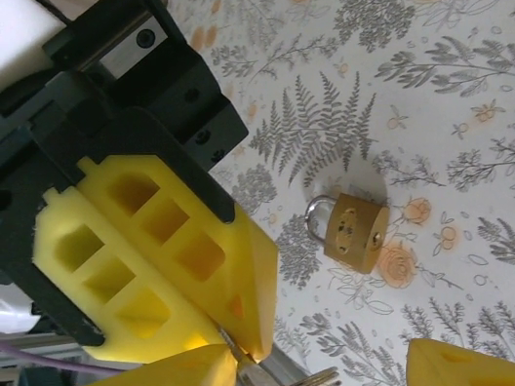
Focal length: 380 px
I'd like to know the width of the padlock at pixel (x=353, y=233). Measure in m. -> 0.05 metres
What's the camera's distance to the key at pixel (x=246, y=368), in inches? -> 4 inches
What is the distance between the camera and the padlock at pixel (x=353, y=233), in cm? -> 26 centimetres
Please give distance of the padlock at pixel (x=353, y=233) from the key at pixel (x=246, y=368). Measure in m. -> 0.17 metres
